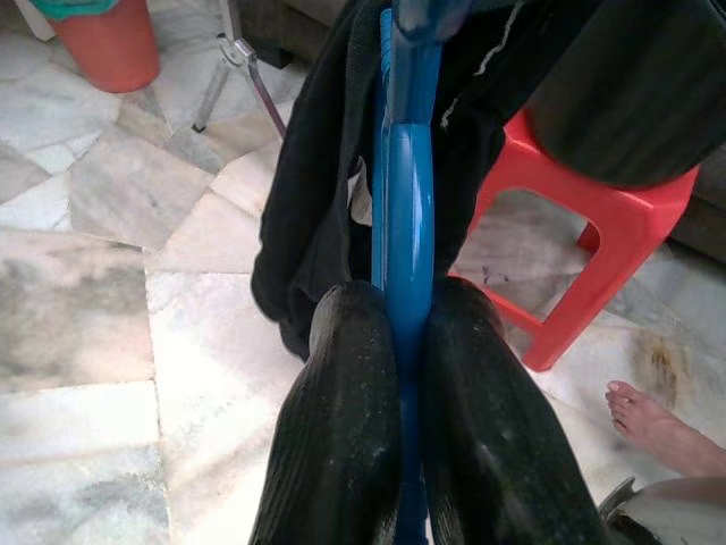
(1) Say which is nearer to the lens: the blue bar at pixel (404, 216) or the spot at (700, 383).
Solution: The blue bar at pixel (404, 216).
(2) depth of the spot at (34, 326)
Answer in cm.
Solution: 86.4 cm.
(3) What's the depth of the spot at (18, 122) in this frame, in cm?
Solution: 110.6 cm.
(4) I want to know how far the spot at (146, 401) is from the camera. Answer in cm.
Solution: 81.5 cm.
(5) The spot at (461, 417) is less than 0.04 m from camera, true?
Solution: No.
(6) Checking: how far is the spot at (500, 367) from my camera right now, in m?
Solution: 0.064 m.
